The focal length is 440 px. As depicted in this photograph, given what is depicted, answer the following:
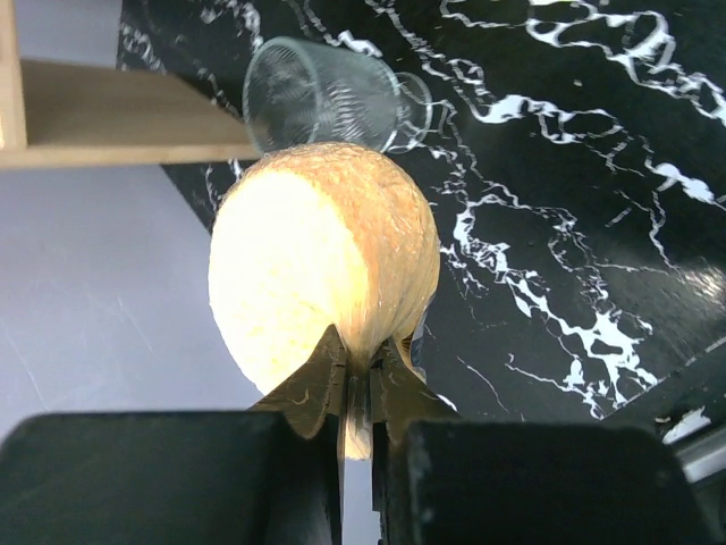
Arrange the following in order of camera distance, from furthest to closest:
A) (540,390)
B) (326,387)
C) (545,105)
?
(540,390) > (545,105) > (326,387)

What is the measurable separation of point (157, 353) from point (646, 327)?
0.44 meters

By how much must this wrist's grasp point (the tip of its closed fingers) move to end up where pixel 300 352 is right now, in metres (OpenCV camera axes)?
(-0.018, 0.004, -0.011)

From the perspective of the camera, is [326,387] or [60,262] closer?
[326,387]

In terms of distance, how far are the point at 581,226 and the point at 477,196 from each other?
0.231ft

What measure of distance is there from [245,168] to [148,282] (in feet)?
0.60

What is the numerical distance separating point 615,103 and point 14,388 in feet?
1.64

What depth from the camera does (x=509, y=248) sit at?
0.966 ft

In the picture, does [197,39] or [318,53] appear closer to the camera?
[318,53]

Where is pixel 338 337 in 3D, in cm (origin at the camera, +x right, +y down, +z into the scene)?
(-0.7, 1.7, 12.3)

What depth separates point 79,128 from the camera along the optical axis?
33.4 centimetres

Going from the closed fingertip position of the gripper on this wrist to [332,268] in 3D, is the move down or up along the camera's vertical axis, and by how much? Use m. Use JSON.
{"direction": "up", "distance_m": 0.021}

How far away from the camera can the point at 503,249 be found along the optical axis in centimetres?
29.8

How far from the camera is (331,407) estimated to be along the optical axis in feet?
0.27

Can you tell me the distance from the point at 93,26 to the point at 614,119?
664 mm

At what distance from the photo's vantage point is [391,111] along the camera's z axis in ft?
0.91

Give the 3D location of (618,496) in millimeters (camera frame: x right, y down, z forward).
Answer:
(18, 15, 30)

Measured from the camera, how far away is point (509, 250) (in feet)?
0.97

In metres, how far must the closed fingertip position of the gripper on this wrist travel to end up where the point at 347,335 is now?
0.04

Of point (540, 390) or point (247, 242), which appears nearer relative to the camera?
point (247, 242)

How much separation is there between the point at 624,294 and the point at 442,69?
184 mm

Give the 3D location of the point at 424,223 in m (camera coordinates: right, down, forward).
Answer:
(0.019, -0.017, 0.140)

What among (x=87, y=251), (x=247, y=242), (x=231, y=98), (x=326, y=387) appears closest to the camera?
(x=326, y=387)

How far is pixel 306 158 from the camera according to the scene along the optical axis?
4.98 inches

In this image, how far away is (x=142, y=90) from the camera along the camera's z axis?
44.4 centimetres

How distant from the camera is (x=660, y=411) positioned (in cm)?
25.8

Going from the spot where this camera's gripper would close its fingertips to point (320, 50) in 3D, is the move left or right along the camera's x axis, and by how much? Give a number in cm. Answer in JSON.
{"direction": "left", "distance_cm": 2.2}
